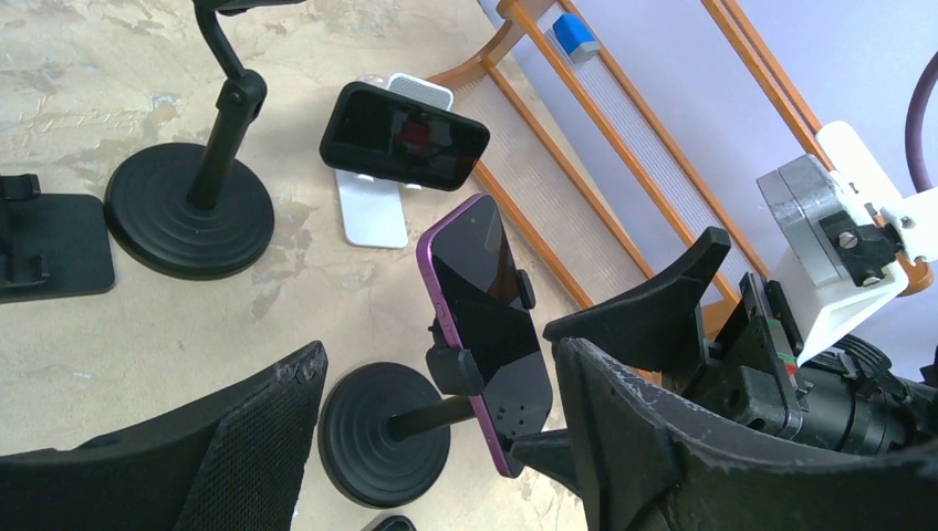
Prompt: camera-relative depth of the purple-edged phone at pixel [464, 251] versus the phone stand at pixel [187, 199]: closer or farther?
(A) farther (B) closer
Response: B

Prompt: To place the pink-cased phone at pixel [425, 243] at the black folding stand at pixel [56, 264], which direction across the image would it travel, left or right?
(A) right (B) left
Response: B

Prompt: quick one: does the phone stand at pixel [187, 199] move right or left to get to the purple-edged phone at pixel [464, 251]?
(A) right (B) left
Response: A

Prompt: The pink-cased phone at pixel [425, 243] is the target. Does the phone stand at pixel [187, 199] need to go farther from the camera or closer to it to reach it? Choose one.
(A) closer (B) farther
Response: A

